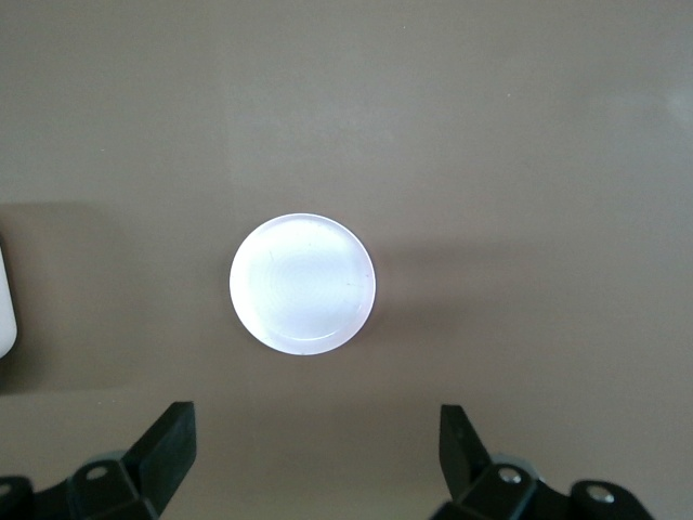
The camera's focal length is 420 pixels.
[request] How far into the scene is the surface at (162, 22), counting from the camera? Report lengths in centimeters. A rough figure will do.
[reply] approximately 49 cm
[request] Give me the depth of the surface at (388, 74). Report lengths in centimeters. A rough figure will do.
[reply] approximately 50 cm
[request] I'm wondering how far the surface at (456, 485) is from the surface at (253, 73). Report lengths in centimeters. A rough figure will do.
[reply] approximately 50 cm
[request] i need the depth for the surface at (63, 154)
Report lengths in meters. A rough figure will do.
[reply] approximately 0.52 m
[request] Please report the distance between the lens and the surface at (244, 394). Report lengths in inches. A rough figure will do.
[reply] approximately 23 in
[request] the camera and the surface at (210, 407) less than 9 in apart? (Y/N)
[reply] N
